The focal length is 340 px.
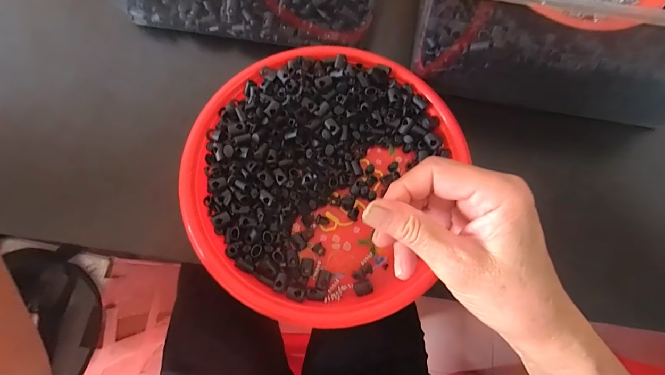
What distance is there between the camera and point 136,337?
0.689 metres

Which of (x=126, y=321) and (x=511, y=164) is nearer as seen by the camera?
(x=511, y=164)

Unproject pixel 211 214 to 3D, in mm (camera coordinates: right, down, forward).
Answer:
(-103, 23, 290)

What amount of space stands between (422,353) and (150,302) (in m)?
0.572

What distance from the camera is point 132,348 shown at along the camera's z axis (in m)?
0.682

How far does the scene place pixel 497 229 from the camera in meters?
0.178

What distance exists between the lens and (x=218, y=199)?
0.290 metres

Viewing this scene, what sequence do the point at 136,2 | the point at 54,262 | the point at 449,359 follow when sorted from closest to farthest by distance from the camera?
the point at 136,2
the point at 54,262
the point at 449,359

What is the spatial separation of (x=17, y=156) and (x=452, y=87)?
1.342 ft

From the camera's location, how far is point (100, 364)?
0.574 metres

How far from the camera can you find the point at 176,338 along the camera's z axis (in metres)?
0.474

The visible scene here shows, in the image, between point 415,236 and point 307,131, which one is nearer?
point 415,236

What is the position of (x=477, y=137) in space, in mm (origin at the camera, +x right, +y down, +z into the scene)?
(227, -79, 535)

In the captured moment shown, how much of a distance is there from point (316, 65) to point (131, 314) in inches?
24.15

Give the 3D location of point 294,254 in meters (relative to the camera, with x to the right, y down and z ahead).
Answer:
(-0.032, 0.057, 0.288)

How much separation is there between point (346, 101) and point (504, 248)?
0.188 m

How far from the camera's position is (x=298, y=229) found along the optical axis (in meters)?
0.298

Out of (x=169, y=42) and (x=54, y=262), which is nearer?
(x=169, y=42)

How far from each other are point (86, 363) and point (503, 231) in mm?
630

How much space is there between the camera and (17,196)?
1.014 ft

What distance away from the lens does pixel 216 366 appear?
1.491 ft

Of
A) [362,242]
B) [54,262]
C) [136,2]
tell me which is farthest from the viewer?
[54,262]

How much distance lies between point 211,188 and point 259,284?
0.090 metres
